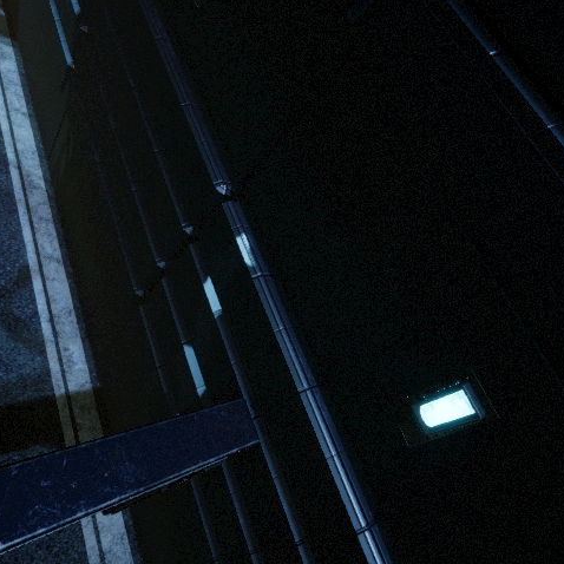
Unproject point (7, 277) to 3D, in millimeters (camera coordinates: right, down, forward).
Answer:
(-6013, -48, 8785)

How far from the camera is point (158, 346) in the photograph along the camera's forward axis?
21.5 ft

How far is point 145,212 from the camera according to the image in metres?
6.79

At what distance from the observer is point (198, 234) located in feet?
18.2

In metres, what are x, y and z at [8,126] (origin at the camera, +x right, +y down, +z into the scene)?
(-7.37, -4.16, 11.02)

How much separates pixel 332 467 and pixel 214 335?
237cm

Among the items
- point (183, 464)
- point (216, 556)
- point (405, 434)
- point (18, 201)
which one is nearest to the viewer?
point (405, 434)

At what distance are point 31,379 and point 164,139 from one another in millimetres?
5604

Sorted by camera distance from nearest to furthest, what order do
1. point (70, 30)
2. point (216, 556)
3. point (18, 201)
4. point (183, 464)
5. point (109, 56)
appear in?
point (183, 464)
point (216, 556)
point (109, 56)
point (70, 30)
point (18, 201)

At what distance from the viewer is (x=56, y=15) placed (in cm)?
982

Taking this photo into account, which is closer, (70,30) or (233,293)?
(233,293)

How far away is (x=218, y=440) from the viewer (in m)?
4.26

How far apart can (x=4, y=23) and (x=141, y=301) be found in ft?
39.9

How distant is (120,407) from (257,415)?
4456mm

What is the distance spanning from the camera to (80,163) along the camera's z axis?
343 inches

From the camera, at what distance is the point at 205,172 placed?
5.42 meters

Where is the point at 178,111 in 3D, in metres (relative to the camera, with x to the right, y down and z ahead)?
(-1.52, -2.53, 5.91)

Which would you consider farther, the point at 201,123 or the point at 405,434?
the point at 201,123

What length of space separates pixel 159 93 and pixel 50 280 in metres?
5.51

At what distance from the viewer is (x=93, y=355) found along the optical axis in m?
8.95

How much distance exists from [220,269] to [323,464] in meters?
2.77

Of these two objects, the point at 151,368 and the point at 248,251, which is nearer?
the point at 248,251

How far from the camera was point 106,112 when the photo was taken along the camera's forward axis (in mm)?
7727
